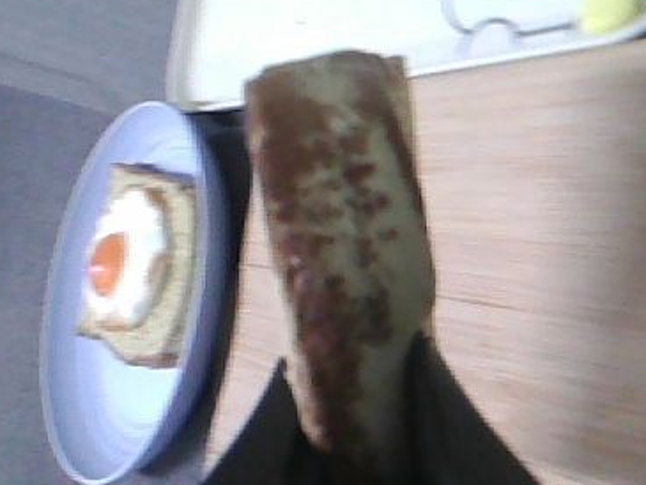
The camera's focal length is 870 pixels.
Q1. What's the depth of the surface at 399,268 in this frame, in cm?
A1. 9.3 cm.

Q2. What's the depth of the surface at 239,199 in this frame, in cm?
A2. 47.2 cm.

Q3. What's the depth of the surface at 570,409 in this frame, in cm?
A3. 25.7 cm.

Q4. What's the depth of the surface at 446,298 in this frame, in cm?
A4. 30.8 cm.

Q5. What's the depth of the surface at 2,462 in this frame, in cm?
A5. 68.7 cm.

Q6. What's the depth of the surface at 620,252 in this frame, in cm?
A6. 25.2 cm.

